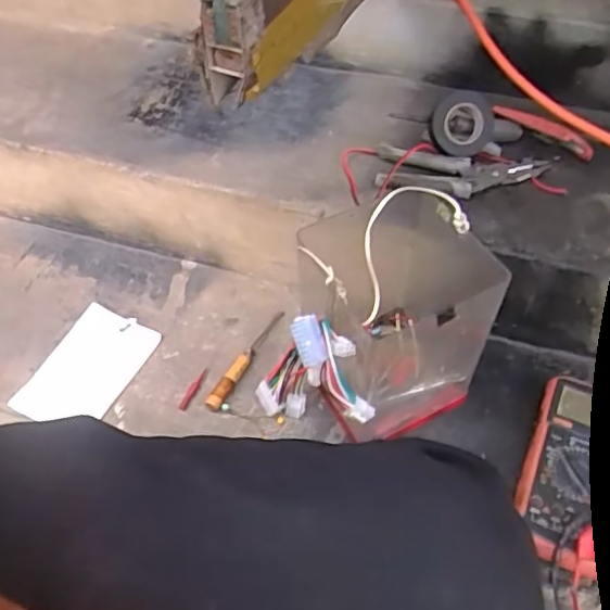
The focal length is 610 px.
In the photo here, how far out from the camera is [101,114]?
2.441 ft

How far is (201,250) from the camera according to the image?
29.68 inches

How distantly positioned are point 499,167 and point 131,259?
0.456 metres

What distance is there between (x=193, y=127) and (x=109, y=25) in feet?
0.853

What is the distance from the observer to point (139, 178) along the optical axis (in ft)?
2.277

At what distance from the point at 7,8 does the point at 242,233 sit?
1.766ft

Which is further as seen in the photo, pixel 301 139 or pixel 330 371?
pixel 301 139

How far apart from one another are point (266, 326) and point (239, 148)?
20.7cm

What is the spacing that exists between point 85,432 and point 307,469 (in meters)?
0.114

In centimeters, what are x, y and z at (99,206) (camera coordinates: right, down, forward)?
(-25.4, -12.1, 75.7)

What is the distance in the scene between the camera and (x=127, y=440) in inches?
12.01

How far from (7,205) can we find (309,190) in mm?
426

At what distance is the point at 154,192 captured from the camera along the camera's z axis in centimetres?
70.4

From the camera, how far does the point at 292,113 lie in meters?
0.746

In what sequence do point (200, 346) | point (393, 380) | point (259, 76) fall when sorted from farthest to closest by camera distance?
point (200, 346) > point (393, 380) > point (259, 76)

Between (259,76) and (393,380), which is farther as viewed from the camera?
(393,380)

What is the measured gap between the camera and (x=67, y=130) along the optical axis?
0.732 metres

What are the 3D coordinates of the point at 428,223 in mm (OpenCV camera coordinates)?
(124, -82, 617)

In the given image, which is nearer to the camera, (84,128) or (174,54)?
(84,128)

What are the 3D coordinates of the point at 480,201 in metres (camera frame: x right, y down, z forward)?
(0.183, -0.108, 0.642)

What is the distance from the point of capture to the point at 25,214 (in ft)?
2.666

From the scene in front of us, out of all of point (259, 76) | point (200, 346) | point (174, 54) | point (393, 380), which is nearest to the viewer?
point (259, 76)

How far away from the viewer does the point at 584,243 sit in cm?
60.2
